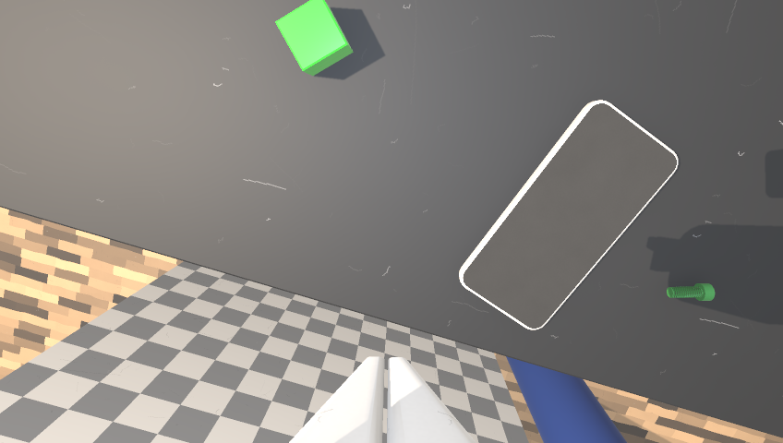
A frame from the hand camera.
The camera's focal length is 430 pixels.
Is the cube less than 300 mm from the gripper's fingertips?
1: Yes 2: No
1
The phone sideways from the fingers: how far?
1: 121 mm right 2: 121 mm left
1
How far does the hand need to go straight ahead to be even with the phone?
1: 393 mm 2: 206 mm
2
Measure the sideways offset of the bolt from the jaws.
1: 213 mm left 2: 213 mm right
2
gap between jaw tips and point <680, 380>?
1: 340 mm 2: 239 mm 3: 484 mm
1
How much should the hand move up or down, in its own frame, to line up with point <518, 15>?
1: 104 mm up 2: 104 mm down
1
